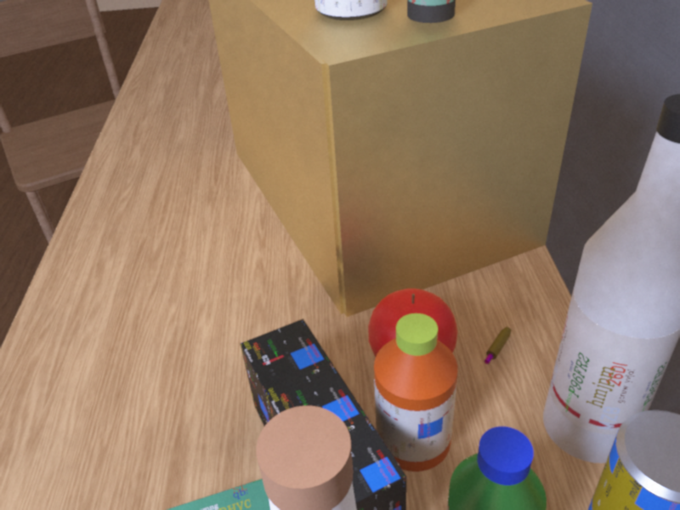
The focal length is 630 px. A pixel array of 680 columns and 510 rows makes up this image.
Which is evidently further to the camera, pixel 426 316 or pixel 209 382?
pixel 209 382

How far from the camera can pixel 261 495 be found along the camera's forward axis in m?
0.483

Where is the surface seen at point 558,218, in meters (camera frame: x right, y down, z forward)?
(0.560, -0.095, 1.616)

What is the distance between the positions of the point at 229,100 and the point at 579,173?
923mm

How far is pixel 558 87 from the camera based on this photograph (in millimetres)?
600

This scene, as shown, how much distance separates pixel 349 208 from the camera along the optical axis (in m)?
0.578

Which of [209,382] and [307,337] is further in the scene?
[209,382]

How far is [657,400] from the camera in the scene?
1188 millimetres

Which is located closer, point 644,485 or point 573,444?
point 644,485

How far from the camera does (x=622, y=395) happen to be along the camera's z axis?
0.461m

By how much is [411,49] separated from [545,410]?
12.84 inches

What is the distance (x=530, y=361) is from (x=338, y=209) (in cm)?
23.5

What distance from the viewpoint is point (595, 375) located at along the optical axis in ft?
1.505

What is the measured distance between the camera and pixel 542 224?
711 mm

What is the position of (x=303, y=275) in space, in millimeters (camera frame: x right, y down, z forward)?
(-41, 24, 717)

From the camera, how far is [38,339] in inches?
26.10

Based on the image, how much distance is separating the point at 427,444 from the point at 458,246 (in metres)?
0.243
